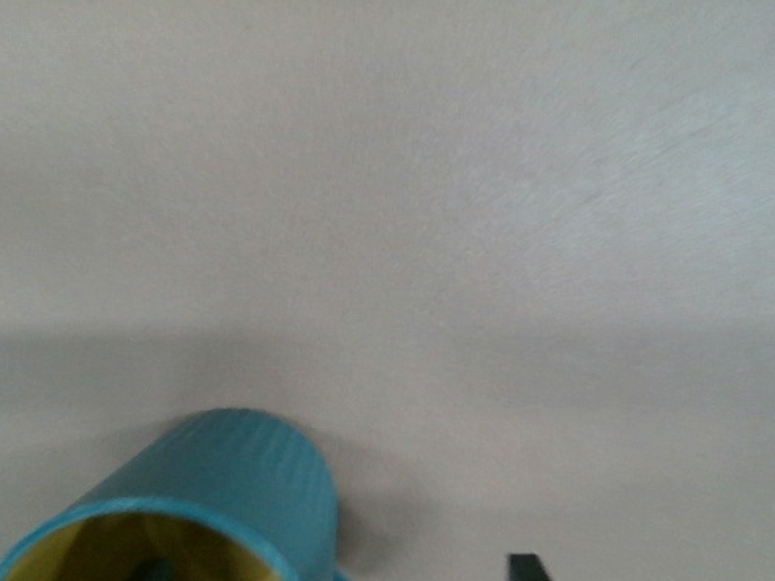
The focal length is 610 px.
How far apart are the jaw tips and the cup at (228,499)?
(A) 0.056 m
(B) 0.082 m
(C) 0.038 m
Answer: C
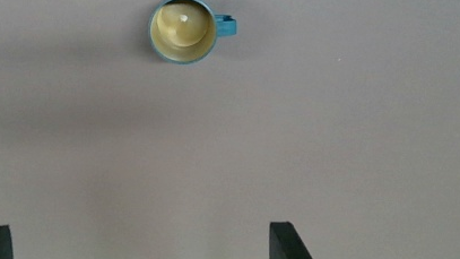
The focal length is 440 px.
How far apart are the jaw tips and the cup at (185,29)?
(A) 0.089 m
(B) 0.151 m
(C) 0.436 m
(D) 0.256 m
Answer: C
